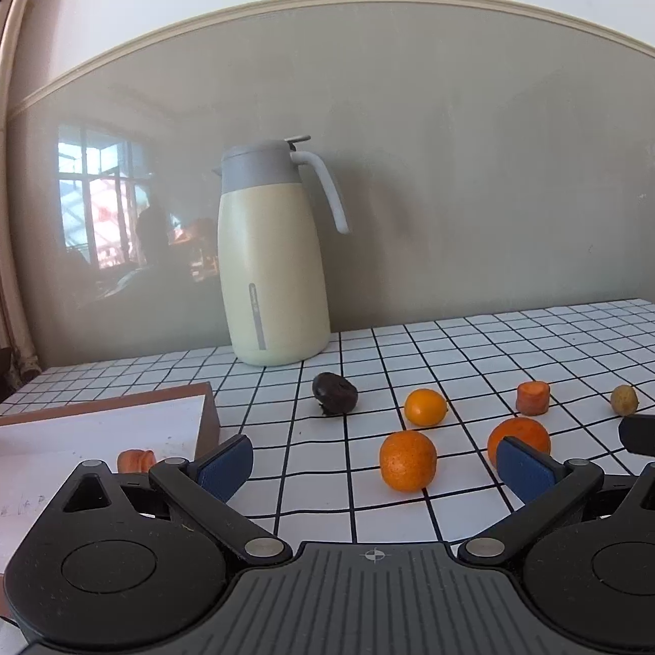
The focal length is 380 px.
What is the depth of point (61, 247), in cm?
49.2
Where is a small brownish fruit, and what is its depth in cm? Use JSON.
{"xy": [625, 399], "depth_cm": 26.3}
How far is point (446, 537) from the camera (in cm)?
19.1
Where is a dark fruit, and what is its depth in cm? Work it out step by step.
Location: (333, 394)
Edges: (323, 372), (347, 414)
Apparent size = √((347 - 323)² + (414 - 372)²) = 48 px
True size ≈ 4.3 cm
Depth = focal length · true size / apparent size = 380 · 4.3 / 48 = 34.0 cm
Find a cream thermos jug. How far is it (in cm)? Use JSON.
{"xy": [271, 257], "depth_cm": 41.2}
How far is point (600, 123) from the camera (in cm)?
51.4
